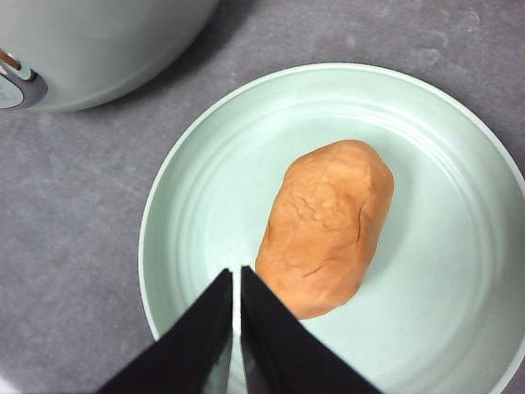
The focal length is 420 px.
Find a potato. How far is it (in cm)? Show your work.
Location: (331, 204)
Edges: (272, 211), (376, 244)
Size in pixels = sqrt((376 - 272)**2 + (244 - 211)**2) = 109 px
Physical size ~ 5.0 cm
Depth = focal length * physical size / size in pixels = 420 * 5.0 / 109 = 19.3 cm
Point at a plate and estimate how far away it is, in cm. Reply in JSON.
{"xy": [433, 325], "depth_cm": 21.0}
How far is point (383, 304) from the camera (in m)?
0.22
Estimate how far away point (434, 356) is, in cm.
20.6
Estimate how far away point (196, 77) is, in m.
0.29
